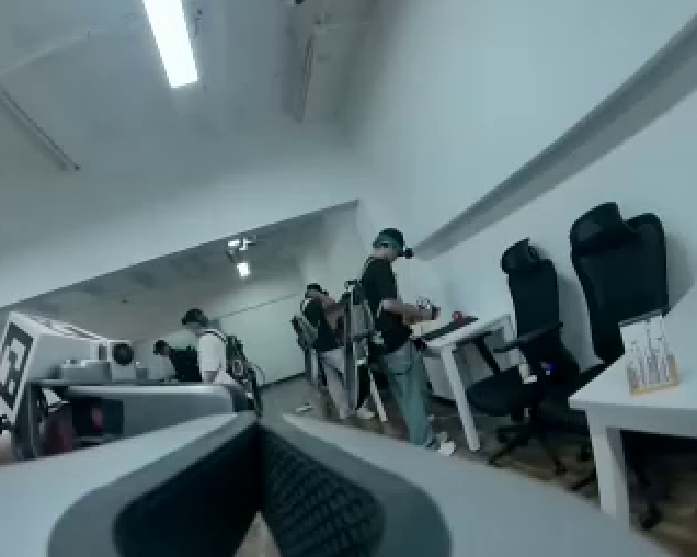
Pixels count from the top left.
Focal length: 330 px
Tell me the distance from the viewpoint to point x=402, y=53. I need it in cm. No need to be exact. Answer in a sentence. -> Point x=402, y=53 lies at roughly 191 centimetres from the camera.
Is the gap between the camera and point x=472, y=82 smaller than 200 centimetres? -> yep
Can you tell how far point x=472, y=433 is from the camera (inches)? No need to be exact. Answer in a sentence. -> From the lens, point x=472, y=433 is about 75 inches away.
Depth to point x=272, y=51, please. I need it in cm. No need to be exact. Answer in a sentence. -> In this image, the depth of point x=272, y=51 is roughly 216 centimetres.
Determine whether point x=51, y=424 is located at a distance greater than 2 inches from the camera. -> yep
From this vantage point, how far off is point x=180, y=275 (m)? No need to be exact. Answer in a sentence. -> The distance between the lens and point x=180, y=275 is 4.01 metres.
